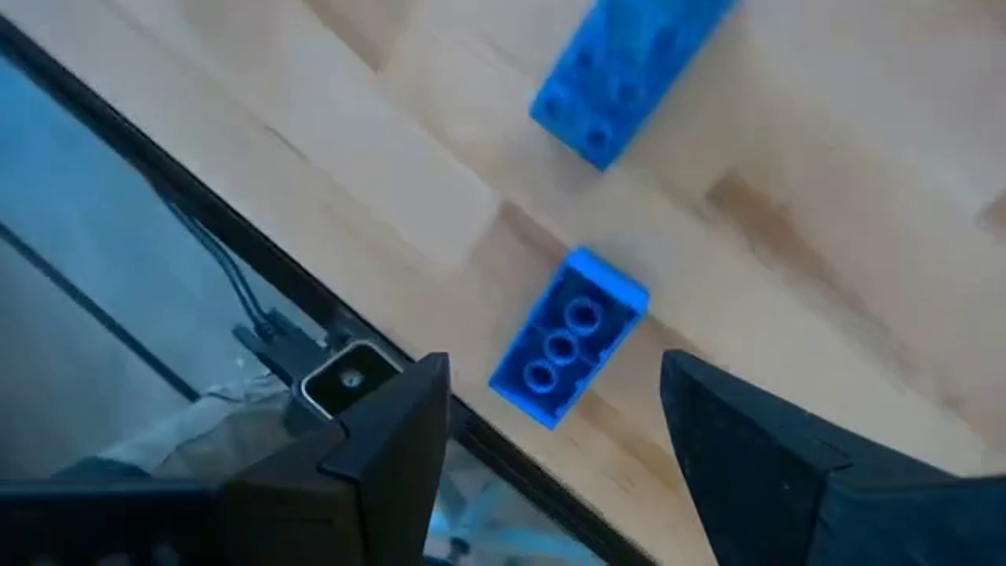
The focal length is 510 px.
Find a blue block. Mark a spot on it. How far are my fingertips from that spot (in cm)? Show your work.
Where the fingertips would meet: at (562, 372), depth ≈ 10.9 cm
Blue block: at (588, 312), depth ≈ 18.5 cm
Forward = object depth - fingertip depth = 18.5 - 10.9 = 7.6 cm
Right of the fingertips ≈ 1.7 cm
Down from the fingertips ≈ -0.9 cm
Straight-line distance = √(forward² + right² + down²) = √(7.6² + 1.7² + (-0.9)²) = 7.8 cm
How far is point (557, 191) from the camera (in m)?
0.190
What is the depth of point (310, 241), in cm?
24.2
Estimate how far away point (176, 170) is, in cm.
25.9
